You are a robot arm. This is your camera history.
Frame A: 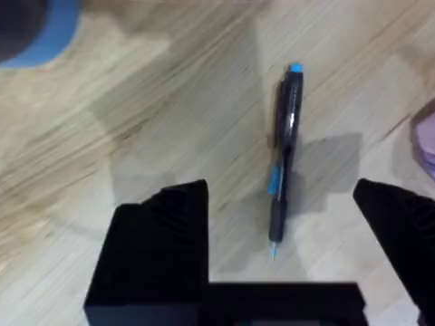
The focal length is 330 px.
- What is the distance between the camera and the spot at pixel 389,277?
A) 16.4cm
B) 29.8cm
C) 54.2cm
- B
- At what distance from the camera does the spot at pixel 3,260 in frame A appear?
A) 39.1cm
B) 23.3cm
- B
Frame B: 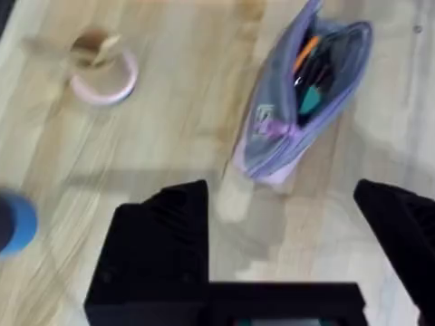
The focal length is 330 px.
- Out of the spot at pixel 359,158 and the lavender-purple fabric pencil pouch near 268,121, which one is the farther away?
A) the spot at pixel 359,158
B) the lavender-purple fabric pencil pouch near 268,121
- A
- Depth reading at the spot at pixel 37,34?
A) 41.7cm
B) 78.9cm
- A
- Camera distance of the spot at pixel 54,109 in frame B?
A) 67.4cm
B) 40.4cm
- B
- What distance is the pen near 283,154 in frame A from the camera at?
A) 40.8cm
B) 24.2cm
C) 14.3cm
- B
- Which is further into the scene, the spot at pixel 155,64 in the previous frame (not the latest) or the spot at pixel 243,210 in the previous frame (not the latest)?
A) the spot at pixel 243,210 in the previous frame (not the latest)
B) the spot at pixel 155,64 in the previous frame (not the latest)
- A
